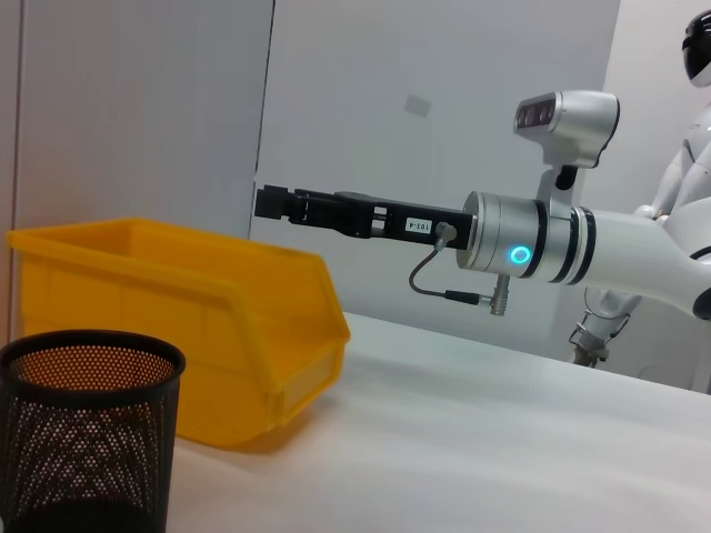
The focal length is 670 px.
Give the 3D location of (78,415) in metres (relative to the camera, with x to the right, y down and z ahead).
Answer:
(-0.111, 0.061, 0.282)

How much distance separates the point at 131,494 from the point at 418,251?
568 millimetres

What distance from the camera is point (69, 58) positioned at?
20.57 inches

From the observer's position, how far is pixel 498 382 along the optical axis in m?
0.662

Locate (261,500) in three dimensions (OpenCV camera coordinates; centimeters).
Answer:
(-5.2, 13.9, 40.9)

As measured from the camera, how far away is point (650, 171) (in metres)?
2.173

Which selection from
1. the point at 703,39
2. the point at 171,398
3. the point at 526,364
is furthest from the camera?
the point at 703,39

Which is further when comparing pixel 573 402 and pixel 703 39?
pixel 703 39

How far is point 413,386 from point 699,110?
6.162ft

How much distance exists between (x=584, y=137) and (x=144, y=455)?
0.353 meters

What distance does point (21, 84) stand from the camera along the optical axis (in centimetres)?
48.5

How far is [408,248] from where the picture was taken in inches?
32.67

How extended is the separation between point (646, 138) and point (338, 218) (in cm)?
193.4

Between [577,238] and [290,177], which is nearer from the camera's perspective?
[577,238]

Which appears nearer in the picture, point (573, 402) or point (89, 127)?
point (89, 127)

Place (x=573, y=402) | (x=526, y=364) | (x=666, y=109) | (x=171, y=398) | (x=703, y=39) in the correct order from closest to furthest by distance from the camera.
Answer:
(x=171, y=398) < (x=573, y=402) < (x=526, y=364) < (x=703, y=39) < (x=666, y=109)

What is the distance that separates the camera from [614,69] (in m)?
2.150

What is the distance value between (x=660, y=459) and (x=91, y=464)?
1.448 ft

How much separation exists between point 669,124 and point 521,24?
160.0 cm

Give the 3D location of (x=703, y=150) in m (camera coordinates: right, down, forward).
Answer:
(0.879, -0.295, 1.690)

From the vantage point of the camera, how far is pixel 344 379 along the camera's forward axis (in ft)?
2.023

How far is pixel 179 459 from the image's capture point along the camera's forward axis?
1.452 feet

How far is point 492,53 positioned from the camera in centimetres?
76.6
